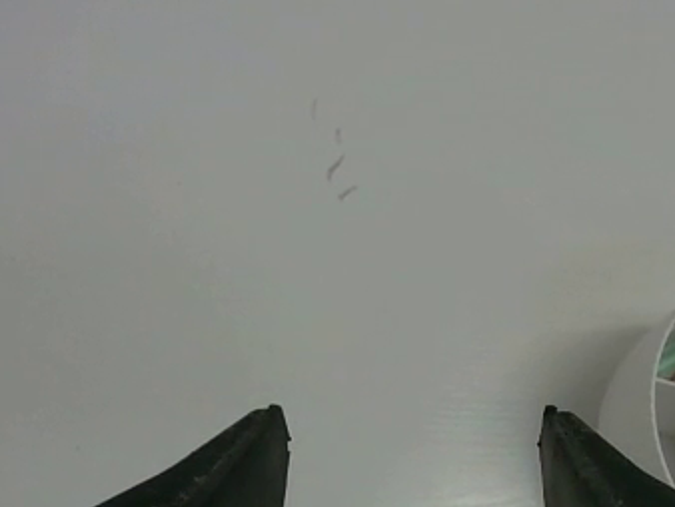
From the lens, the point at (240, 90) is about 47.3 cm away.
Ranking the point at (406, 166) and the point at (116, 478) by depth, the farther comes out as the point at (406, 166).
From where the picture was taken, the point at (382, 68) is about 48.3 cm away.
